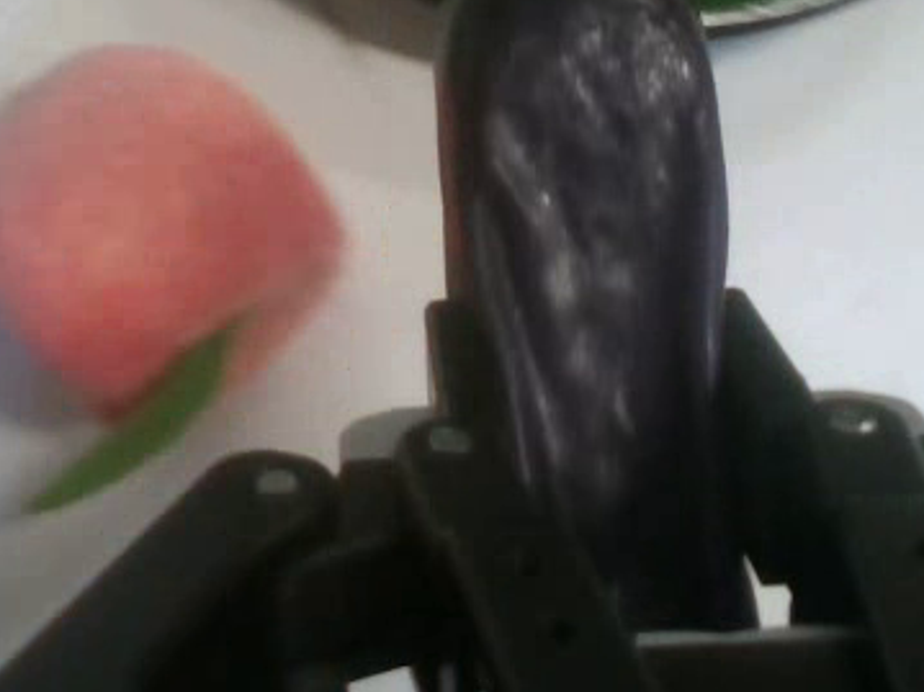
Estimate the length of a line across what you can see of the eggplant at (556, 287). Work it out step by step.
Actual size ≈ 3.0 cm
Edge pixels: (449, 295), (724, 277)
Size in the image = √((724 - 449)² + (295 - 277)²) = 276 px
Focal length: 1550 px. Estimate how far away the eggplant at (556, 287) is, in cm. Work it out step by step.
Distance = focal length × actual size / size in the image = 1550 × 3.0 / 276 = 16.8 cm
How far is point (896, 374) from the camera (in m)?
0.330
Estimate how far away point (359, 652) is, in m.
0.135
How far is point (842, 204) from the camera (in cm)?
33.7
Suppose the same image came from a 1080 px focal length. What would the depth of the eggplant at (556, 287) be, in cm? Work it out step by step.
Distance = focal length × actual size / size in the image = 1080 × 3.0 / 276 = 11.7 cm
